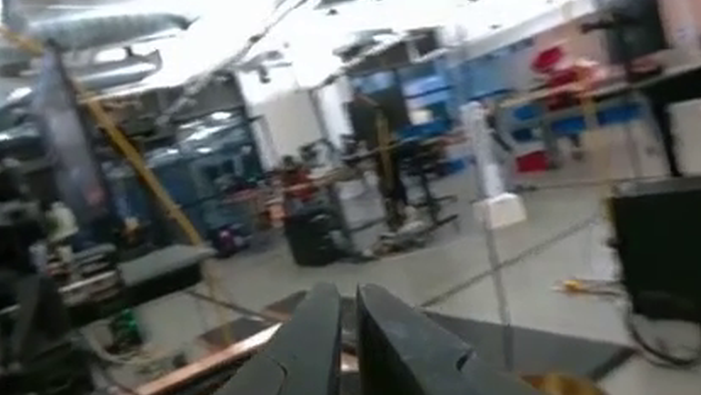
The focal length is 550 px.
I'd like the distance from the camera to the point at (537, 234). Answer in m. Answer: 4.095 metres
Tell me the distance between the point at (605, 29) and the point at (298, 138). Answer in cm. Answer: 307.4 centimetres
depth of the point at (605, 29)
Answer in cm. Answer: 312.4 centimetres
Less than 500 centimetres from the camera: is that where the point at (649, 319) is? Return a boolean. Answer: true
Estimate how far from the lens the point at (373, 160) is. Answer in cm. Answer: 497.5 centimetres
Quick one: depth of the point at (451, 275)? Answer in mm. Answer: 3757 millimetres
